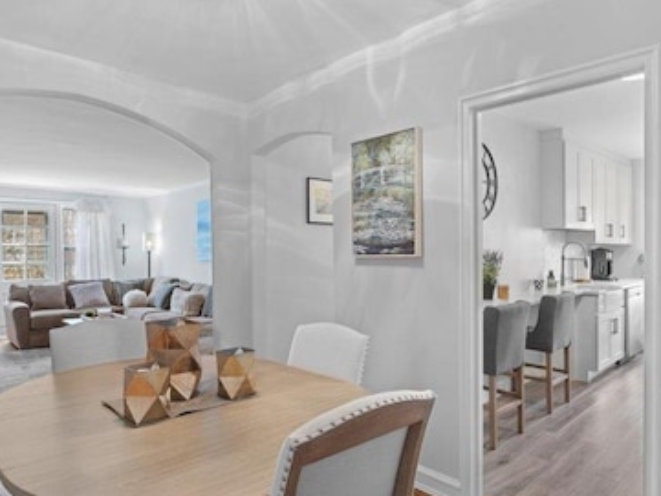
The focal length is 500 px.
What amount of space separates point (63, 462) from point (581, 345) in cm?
445

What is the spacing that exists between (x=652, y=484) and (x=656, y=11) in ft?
5.65

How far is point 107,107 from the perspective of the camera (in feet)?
10.7

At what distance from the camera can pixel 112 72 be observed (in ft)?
10.5

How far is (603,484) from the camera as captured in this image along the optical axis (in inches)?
103

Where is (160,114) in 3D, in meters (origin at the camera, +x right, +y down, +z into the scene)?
(-1.15, -0.91, 3.44)

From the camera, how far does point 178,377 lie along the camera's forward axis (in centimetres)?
169

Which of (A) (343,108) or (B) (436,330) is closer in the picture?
(B) (436,330)

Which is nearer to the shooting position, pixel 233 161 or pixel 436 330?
pixel 436 330

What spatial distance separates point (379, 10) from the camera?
2.43 metres

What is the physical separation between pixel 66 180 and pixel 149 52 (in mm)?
5685

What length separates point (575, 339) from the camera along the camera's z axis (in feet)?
15.0

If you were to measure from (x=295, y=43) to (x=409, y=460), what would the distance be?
7.71 ft

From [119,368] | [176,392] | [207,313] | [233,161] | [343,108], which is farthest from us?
[207,313]

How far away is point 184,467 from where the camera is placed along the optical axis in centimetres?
121

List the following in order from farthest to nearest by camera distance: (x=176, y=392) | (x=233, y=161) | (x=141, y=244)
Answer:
(x=141, y=244), (x=233, y=161), (x=176, y=392)

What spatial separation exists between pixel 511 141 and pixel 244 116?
243 centimetres

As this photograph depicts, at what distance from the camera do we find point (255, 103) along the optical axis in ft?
12.4

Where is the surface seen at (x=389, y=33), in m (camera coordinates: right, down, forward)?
(0.32, -1.16, 2.68)

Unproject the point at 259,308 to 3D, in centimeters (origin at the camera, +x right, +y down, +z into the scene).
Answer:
(-54, 46, 387)

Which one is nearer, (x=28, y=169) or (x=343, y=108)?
(x=343, y=108)

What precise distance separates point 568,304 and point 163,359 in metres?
3.11

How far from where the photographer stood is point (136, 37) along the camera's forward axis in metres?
2.76
